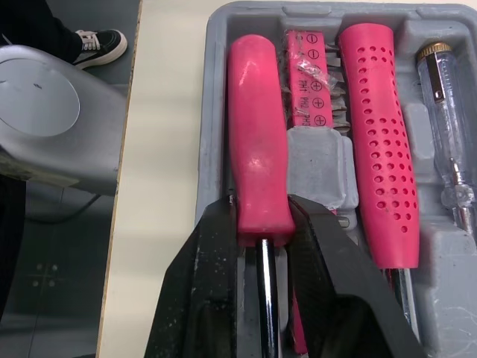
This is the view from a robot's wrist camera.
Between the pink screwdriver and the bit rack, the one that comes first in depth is the pink screwdriver.
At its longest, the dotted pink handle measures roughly 9.9 centimetres.
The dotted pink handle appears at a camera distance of 11.0 centimetres.
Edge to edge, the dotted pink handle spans 2.0 centimetres.
